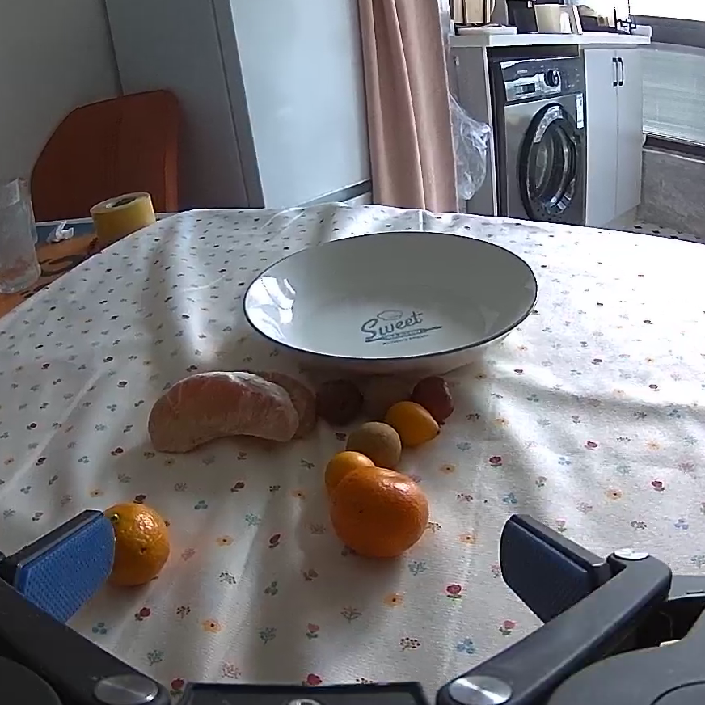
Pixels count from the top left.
**Question:** If a cloth is pulled across the picture starting from the left edge, which gets covered first: the peeled citrus wedge or the larger mandarin located at (380, 512)?
**Answer:** the peeled citrus wedge

**Question:** Horizontally speaking, is the peeled citrus wedge between the larger mandarin located at (380, 512) and the left edge of the image?
**Answer:** yes

